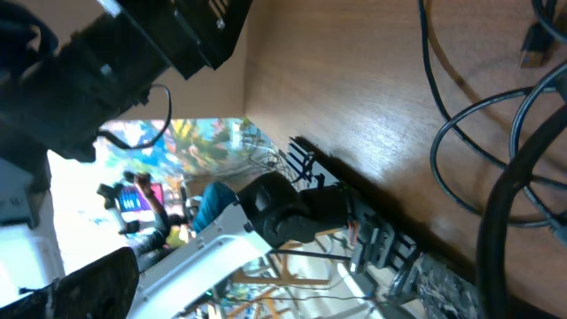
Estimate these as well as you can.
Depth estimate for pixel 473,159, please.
27.2 cm

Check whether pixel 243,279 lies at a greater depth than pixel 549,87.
Yes

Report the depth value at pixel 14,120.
19.3 cm

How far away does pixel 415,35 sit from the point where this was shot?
31.7 cm

